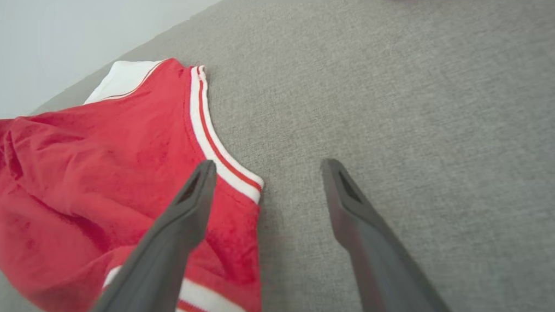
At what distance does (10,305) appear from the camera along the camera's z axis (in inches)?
8.27

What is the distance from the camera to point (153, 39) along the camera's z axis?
0.368 m

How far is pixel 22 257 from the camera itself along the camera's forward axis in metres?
0.196

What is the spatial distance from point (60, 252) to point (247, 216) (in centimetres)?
15.2

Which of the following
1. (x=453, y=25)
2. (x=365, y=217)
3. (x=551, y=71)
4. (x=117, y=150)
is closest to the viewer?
(x=365, y=217)

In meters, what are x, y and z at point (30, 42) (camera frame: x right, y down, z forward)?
(-0.572, -0.263, 0.558)

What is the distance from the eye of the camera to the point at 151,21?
55.8cm

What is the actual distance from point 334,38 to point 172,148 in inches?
5.75

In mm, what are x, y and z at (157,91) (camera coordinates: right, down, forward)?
(-118, -63, 253)

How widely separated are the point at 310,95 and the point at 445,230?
0.344 feet

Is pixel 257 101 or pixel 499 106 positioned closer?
pixel 499 106

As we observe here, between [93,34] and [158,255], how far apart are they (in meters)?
0.698

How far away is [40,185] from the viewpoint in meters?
0.210

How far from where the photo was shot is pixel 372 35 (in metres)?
0.185

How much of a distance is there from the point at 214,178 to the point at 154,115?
159mm

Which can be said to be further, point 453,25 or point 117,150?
point 117,150

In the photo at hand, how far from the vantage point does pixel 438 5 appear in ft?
0.578

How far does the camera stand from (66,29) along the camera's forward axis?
54.8 cm

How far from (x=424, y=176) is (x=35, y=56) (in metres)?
0.833

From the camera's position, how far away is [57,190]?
19.5 cm

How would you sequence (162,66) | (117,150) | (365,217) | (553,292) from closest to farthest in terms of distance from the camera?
(365,217)
(553,292)
(117,150)
(162,66)

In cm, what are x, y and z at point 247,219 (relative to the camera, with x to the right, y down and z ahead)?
(-1.6, 3.5, 14.8)
